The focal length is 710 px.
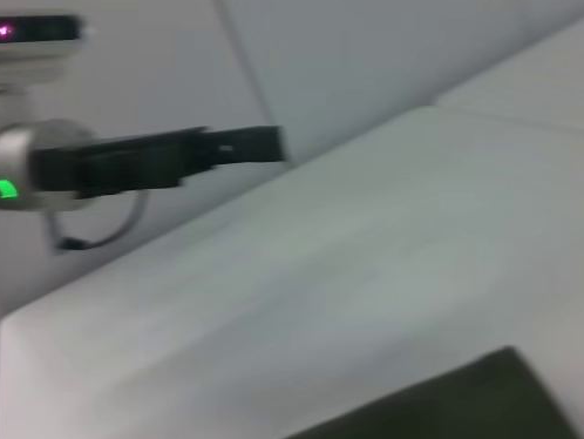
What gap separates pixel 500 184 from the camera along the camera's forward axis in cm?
63.6

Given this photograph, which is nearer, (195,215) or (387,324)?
(387,324)

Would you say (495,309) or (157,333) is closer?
(495,309)

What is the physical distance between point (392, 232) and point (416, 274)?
0.274 ft

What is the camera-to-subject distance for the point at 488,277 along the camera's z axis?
0.51 meters

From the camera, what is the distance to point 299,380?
489 millimetres

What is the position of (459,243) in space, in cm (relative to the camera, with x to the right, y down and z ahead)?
(13.4, 1.9, 57.1)

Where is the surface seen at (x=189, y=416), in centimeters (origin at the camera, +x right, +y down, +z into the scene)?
(-7.2, 13.7, 50.3)

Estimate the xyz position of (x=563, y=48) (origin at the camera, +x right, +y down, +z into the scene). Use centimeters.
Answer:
(33.9, -21.3, 88.9)

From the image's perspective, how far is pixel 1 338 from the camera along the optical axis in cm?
76.1

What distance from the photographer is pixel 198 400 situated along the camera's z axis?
51.5 cm

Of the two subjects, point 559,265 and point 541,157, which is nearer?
point 559,265

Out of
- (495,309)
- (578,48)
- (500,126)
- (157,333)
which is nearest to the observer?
(495,309)

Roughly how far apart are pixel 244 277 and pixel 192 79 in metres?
0.29

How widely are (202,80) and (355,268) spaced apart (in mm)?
354

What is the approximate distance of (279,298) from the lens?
604mm

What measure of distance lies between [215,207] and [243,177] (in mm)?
51

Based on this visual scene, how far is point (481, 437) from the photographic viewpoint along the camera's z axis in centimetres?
37.6

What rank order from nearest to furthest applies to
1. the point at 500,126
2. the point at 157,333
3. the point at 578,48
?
the point at 157,333, the point at 500,126, the point at 578,48

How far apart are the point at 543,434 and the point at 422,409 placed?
0.07 metres

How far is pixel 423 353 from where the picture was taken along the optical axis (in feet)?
1.52

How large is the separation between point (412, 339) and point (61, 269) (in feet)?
1.68

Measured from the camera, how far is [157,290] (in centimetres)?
72.0
